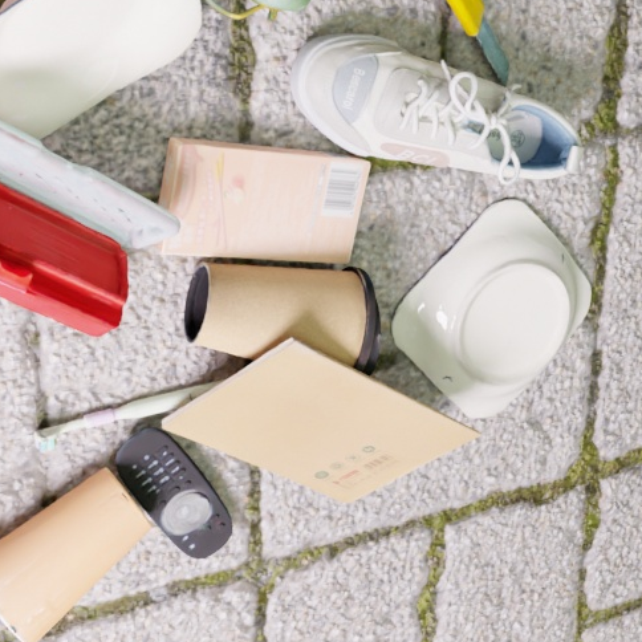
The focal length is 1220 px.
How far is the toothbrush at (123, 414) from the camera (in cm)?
92.7
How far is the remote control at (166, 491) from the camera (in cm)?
95.0
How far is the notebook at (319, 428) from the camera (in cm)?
93.9
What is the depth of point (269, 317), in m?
0.865
